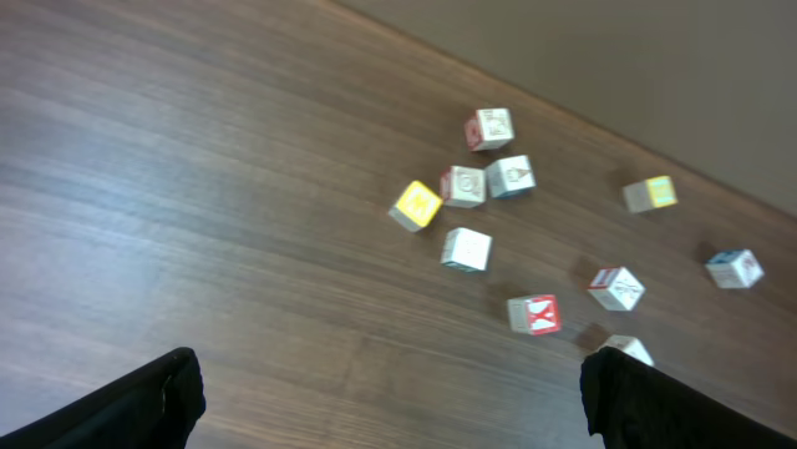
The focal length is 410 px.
Input: Which side of the gripper, from the camera's view, would an incorrect description put the plain cube at 615,288 on, right or left?
Output: left
Input: Were the plain cube at 615,288 exchanged with an item placed at the very middle of the picture, in which direction, right or left, would the item be carried?
Output: right
Input: Which sideways direction, left or right, would bring the gripper nearer to the pale cube at 511,175 as the camera sees it?
Output: right
